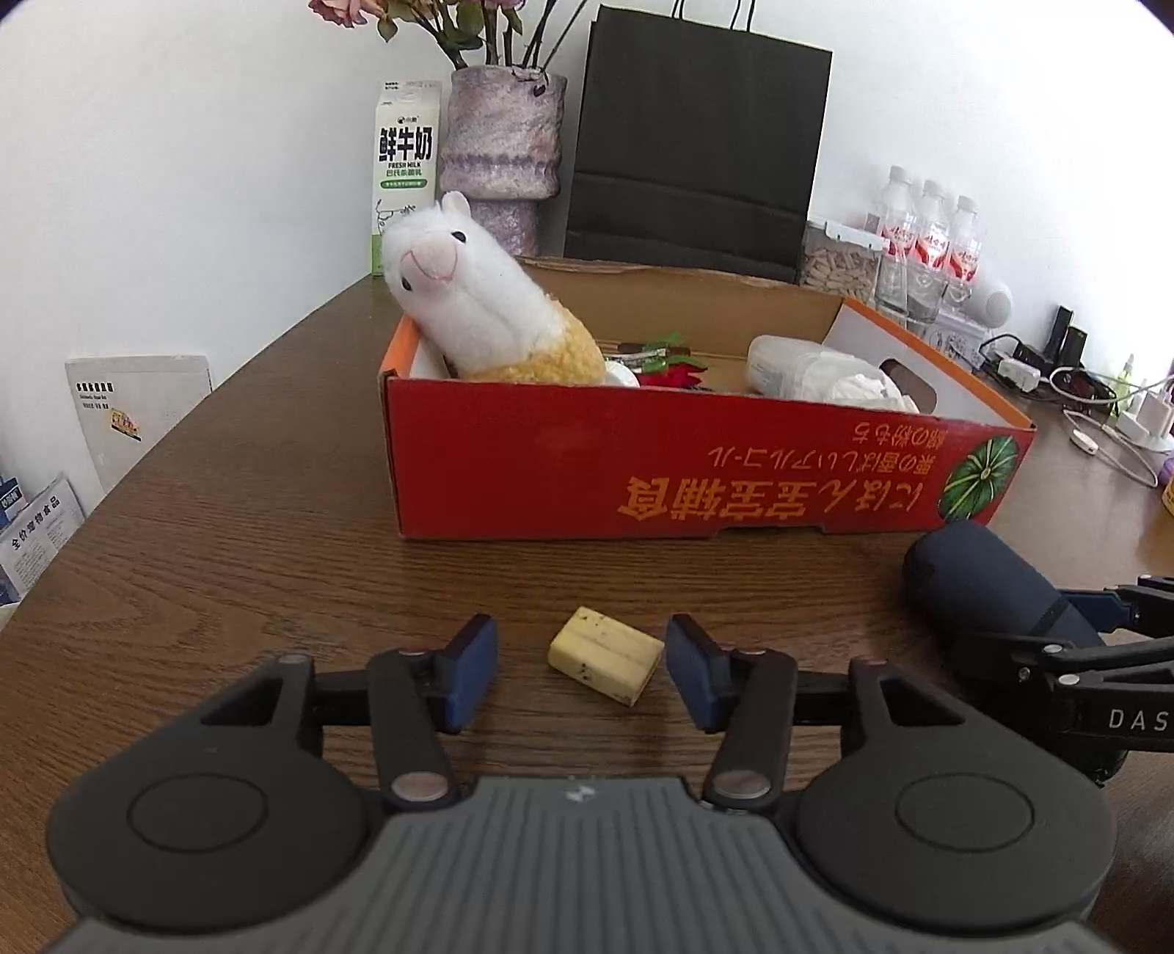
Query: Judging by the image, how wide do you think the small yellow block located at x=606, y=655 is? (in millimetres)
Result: 32 millimetres.
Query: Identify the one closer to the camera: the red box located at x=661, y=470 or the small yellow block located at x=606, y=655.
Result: The small yellow block.
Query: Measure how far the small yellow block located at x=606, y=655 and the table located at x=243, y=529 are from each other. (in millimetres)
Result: 165 millimetres.
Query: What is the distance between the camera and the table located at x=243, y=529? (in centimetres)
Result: 20.6 centimetres.
